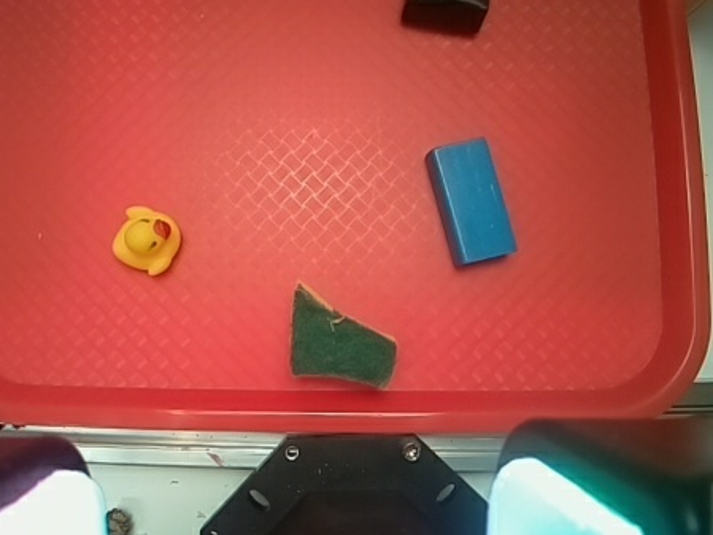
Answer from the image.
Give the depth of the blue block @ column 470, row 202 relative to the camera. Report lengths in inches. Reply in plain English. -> From the viewpoint of this photo, the blue block @ column 470, row 202 is 10.5 inches away.
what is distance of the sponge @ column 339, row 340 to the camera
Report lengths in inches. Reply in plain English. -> From the viewpoint of this photo, the sponge @ column 339, row 340 is 9.5 inches away.
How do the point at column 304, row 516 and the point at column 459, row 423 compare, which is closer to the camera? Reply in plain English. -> Of the point at column 304, row 516 and the point at column 459, row 423, the shallower in depth is the point at column 304, row 516.
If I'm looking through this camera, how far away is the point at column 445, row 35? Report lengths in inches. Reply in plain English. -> The depth of the point at column 445, row 35 is 11.4 inches.
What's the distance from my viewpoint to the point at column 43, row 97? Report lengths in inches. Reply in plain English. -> The distance between the camera and the point at column 43, row 97 comes out to 10.4 inches.
